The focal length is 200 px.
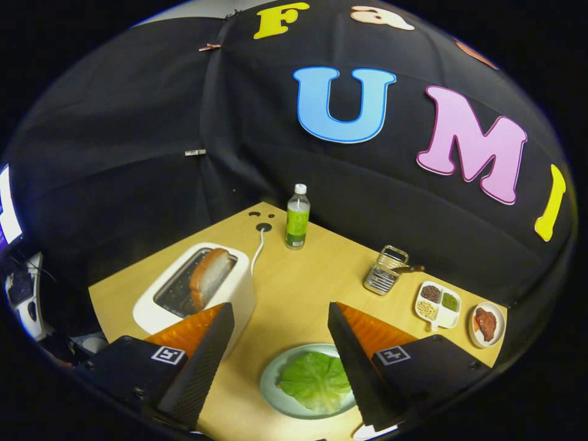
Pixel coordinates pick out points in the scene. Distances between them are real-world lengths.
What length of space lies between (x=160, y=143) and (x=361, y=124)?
2.631ft

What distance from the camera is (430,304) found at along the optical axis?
373 millimetres

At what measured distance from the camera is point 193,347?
0.241 feet

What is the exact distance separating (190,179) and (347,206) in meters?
0.744

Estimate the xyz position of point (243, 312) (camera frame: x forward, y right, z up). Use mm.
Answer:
(303, -86, -181)

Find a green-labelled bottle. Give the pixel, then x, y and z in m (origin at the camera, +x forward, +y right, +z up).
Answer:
[297, 216], at (0.526, 0.009, 0.012)

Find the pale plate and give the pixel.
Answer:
[271,383]

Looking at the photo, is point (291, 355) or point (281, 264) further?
point (281, 264)

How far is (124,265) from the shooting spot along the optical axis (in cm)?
68.9

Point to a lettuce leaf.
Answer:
(315, 381)

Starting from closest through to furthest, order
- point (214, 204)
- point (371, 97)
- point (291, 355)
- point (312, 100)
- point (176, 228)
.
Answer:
point (291, 355), point (371, 97), point (312, 100), point (176, 228), point (214, 204)

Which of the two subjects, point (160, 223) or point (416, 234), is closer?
point (416, 234)

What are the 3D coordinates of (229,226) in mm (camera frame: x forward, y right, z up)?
(645, -213, -23)

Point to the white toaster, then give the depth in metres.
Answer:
(167, 307), 0.200 metres

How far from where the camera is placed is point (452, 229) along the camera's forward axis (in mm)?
453

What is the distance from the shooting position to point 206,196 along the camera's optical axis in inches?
38.78

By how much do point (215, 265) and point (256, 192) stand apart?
68.2 cm

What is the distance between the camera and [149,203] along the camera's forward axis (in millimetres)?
736

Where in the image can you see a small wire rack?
(384,269)

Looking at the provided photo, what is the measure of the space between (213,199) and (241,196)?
16.5 cm

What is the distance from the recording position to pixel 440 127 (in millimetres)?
357

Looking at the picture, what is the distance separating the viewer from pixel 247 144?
782 mm
